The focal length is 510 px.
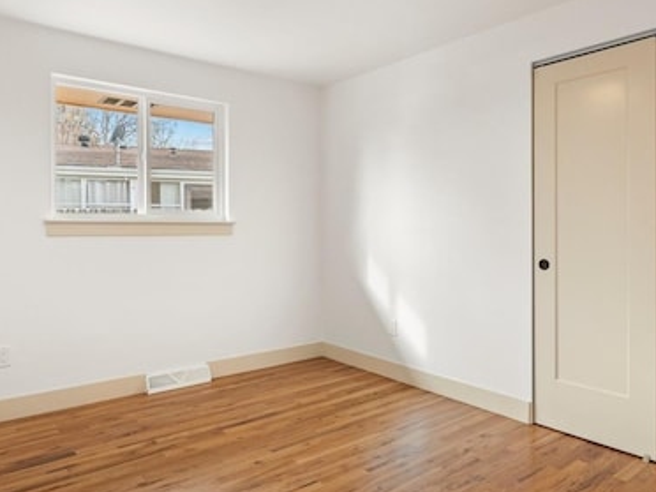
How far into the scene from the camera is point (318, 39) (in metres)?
3.50

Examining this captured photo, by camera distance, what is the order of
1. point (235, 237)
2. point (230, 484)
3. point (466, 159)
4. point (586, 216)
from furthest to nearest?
1. point (235, 237)
2. point (466, 159)
3. point (586, 216)
4. point (230, 484)

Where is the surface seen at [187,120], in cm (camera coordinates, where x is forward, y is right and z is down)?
(407, -114, -102)

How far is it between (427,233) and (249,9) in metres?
1.96

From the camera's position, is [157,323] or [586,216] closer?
[586,216]

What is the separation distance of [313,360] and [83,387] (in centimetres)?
194

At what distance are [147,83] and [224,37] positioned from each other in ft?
2.40

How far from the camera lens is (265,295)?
14.6ft

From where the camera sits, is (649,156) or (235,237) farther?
(235,237)

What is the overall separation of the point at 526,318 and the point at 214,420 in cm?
204

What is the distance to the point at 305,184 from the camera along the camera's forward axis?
15.4ft

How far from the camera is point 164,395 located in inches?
143

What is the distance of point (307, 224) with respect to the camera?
4.73 meters

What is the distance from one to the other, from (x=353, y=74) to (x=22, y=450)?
3.56 meters

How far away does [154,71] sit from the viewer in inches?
148

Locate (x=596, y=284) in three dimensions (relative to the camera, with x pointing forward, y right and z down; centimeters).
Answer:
(289, 151, 21)

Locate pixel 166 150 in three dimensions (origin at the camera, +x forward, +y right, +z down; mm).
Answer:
(3955, -1270, -753)

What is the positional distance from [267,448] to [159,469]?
56 centimetres

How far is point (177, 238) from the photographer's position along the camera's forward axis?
12.8 ft

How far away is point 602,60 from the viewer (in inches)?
111

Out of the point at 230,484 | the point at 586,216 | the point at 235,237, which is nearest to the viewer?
the point at 230,484

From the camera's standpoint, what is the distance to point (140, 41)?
3.53 metres

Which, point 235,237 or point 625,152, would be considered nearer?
point 625,152
